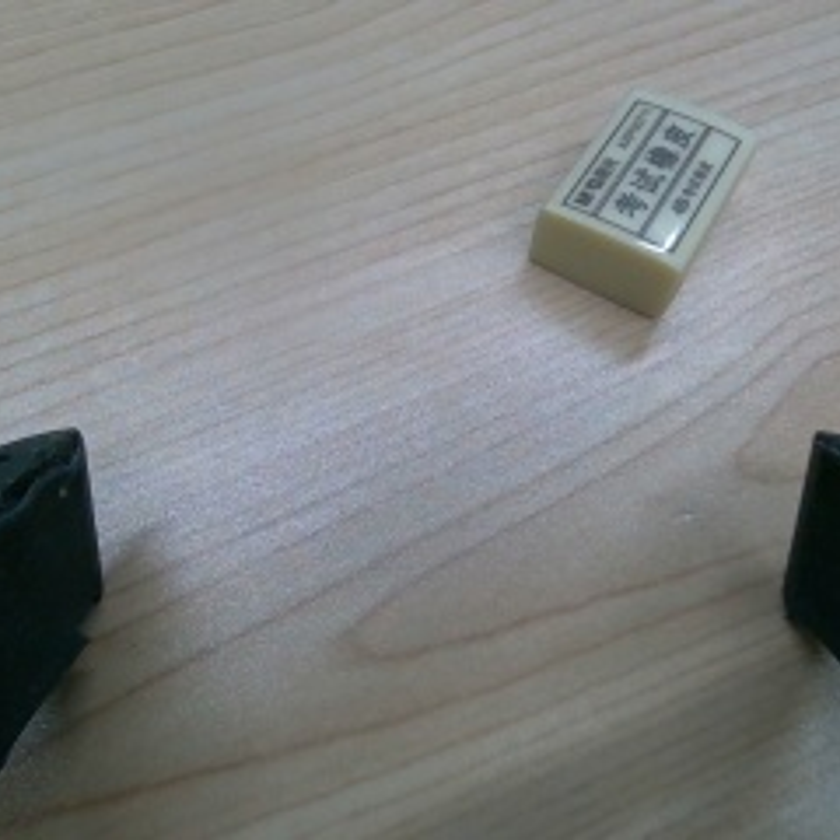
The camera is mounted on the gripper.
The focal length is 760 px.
> Measured side to side, is the small cream eraser larger than 5 cm?
[1] Yes [2] No
2
> What is the longest measurement of the small cream eraser?
[1] 4.9 cm [2] 3.4 cm
2
> What depth does the camera see the small cream eraser at?
[1] 11.2 cm [2] 21.4 cm
1
